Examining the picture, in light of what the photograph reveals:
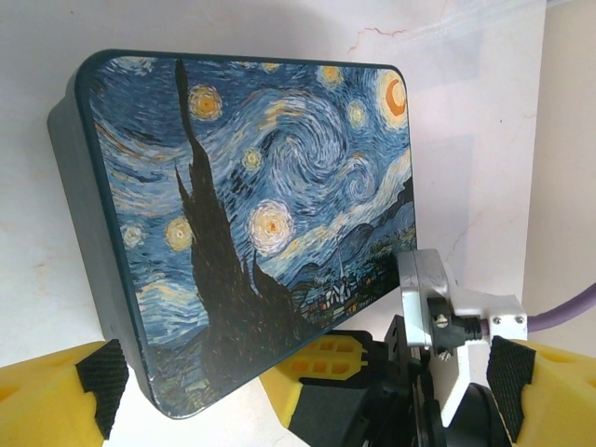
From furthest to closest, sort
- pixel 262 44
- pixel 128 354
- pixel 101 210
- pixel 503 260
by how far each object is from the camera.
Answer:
pixel 503 260, pixel 262 44, pixel 128 354, pixel 101 210

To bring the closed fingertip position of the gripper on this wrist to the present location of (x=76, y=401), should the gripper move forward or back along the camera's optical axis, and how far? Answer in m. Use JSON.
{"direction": "back", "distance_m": 0.017}

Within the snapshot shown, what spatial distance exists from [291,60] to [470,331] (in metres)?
0.142

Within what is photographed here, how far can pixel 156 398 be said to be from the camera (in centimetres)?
12.5

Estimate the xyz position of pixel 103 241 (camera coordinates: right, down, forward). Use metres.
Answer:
(-0.065, 0.006, 0.122)

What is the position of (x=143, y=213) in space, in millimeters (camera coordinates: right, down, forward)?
(-50, -3, 118)

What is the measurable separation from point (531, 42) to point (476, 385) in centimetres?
57.2

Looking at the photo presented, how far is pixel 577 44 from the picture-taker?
610 millimetres

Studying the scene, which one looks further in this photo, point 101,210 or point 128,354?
point 128,354

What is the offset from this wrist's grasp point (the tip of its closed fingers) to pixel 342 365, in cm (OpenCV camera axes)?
(2.3, 4.6, 11.5)

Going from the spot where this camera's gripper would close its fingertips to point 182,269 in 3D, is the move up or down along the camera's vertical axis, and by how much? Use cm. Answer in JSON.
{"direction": "up", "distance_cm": 1.9}

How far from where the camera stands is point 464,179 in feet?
1.448

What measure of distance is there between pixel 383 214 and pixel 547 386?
0.455ft

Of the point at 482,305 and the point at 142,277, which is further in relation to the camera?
the point at 482,305

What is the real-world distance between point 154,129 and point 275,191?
0.176 ft

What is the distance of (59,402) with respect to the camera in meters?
0.071

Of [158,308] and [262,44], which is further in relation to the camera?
[262,44]

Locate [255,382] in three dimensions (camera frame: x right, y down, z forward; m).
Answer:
(-0.029, 0.109, 0.249)

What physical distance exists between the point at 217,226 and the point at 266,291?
0.037 metres

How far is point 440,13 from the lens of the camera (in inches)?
14.95

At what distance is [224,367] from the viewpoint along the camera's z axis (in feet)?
0.469

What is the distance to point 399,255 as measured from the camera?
208 mm

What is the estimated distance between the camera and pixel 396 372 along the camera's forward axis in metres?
0.200

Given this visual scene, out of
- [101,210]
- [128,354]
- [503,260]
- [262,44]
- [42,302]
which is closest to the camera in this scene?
[101,210]

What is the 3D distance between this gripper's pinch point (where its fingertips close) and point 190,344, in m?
0.057

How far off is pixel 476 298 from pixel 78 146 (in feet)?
0.570

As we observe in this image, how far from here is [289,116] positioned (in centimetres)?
15.5
